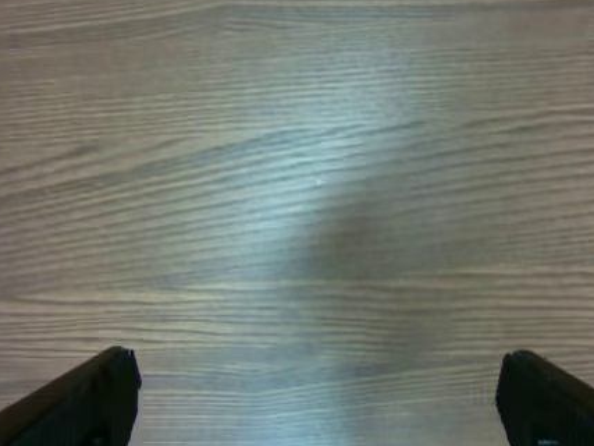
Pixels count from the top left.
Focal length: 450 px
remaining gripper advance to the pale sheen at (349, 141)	277 mm
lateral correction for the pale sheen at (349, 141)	Right
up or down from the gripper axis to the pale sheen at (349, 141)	Down
